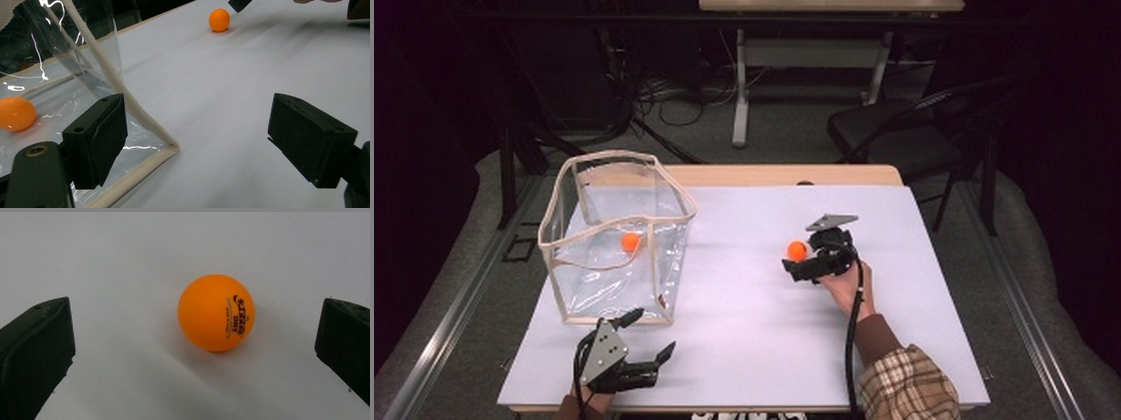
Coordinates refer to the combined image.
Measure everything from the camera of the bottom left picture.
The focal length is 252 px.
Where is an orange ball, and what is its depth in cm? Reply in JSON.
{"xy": [215, 313], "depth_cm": 11.4}
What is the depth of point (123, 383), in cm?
13.3
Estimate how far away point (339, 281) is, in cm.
16.2
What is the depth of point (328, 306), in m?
0.082
